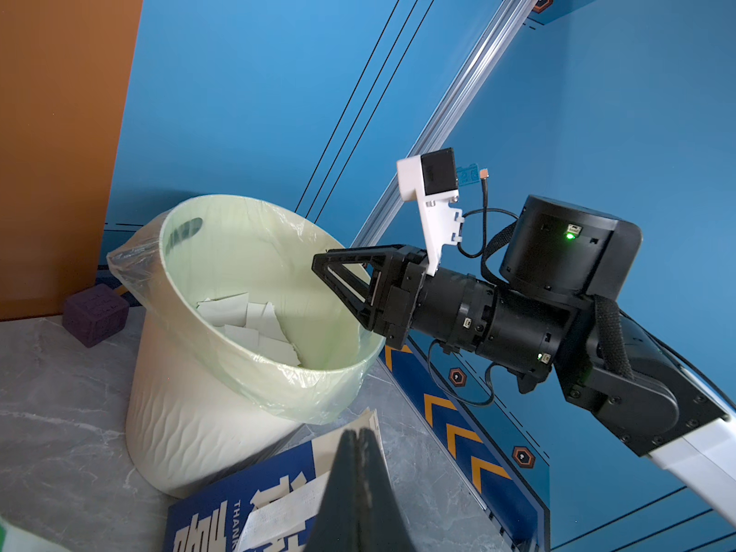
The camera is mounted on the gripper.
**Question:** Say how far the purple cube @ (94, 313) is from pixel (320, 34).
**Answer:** 50.3 centimetres

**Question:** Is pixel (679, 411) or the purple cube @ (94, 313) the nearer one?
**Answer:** pixel (679, 411)

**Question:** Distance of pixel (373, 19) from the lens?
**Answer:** 48.8 centimetres

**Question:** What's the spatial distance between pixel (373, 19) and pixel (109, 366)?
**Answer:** 64.2 centimetres

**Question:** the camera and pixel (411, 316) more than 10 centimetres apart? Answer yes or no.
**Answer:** yes

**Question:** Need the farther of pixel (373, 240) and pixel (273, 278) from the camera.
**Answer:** pixel (373, 240)

